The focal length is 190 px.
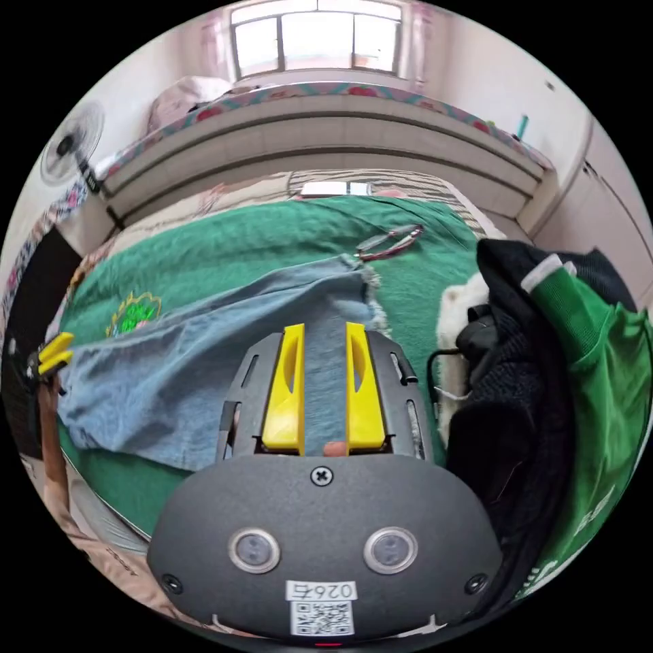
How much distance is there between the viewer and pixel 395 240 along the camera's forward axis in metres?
0.37

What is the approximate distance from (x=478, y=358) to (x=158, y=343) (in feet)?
1.63

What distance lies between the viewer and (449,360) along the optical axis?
23.6 cm

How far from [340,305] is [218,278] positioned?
25.9 centimetres

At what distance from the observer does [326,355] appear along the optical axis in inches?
10.83

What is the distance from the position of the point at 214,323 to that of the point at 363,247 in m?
0.31

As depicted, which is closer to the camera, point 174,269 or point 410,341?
point 410,341

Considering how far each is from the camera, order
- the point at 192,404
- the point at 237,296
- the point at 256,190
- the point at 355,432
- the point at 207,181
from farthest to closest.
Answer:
the point at 207,181
the point at 256,190
the point at 237,296
the point at 192,404
the point at 355,432

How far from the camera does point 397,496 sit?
0.04 metres

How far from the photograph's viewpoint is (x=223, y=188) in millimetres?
540

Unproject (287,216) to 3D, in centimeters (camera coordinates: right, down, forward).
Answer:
(-9.8, -26.4, 39.8)

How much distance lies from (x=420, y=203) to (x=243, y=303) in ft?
1.65

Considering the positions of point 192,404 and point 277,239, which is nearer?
point 192,404

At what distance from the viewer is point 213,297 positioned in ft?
1.01

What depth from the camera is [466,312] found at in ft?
0.73

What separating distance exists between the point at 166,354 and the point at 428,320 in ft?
1.57

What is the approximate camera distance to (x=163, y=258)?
385mm

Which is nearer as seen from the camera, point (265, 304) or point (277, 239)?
point (265, 304)

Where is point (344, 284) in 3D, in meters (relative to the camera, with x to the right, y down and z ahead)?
(0.025, -0.072, 0.304)

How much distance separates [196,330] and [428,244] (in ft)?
1.65

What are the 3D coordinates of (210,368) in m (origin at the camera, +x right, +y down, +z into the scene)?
(-0.179, 0.059, 0.253)

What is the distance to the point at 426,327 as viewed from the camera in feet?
0.97

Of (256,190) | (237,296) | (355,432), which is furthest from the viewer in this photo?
(256,190)
